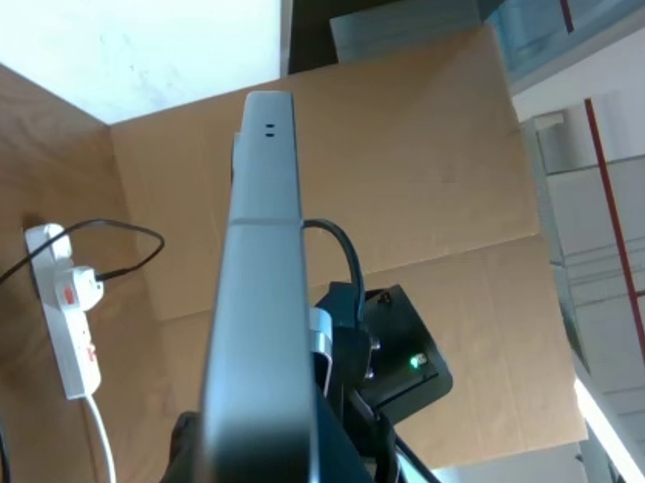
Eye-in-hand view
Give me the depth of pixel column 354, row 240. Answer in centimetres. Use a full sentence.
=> Looking through the camera, pixel column 354, row 240 is about 98.4 cm away.
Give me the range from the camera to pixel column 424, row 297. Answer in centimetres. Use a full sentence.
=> The z-distance from the camera to pixel column 424, row 297 is 100.0 cm.
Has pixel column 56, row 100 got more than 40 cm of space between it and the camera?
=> yes
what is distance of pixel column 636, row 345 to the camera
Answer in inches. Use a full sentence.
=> Pixel column 636, row 345 appears at a camera distance of 129.1 in.
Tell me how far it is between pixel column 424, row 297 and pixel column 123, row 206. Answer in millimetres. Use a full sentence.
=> Going straight from pixel column 424, row 297 to pixel column 123, row 206 covers 615 mm.
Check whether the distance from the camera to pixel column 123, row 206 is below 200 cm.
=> yes
